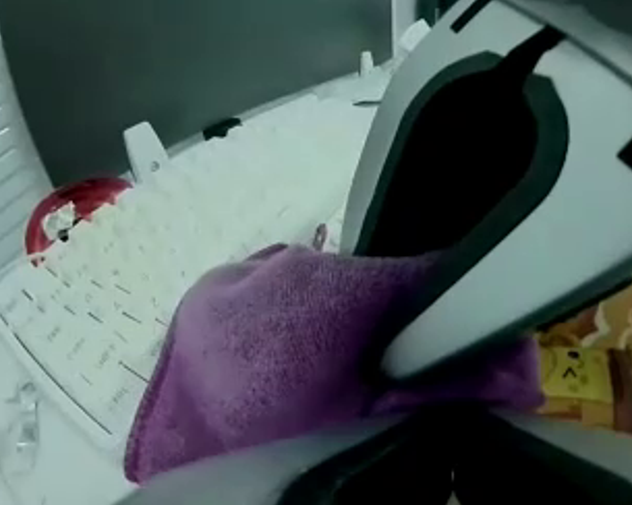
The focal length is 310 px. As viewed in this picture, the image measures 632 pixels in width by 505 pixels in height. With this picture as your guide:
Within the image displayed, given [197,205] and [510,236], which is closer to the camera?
[510,236]

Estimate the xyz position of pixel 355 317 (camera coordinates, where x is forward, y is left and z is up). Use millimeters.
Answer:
(104, -12, -22)

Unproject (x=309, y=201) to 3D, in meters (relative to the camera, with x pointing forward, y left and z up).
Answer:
(0.202, 0.004, 0.032)

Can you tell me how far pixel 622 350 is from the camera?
0.09 meters

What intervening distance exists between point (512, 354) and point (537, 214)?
0.05 meters

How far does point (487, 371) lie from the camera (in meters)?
0.09

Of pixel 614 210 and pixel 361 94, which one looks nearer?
pixel 614 210

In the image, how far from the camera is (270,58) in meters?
0.49

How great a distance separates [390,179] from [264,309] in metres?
0.06

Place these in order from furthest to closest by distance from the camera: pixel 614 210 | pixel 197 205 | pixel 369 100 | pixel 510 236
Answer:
pixel 369 100
pixel 197 205
pixel 510 236
pixel 614 210

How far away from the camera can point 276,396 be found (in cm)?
10.2

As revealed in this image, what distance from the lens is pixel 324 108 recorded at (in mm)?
343

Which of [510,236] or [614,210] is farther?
[510,236]

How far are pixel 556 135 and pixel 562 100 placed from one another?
0.01 metres

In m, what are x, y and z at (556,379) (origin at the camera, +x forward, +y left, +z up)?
(0.095, -0.092, -0.055)

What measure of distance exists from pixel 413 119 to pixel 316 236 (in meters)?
0.12

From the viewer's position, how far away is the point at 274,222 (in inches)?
7.28

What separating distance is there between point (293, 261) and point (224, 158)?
0.596 feet

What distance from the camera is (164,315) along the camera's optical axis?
0.471 feet

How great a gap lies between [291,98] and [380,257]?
518mm

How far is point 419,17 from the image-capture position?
3.179 ft

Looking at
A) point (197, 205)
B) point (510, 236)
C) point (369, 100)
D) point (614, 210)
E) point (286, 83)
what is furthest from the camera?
point (286, 83)

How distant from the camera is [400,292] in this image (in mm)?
101
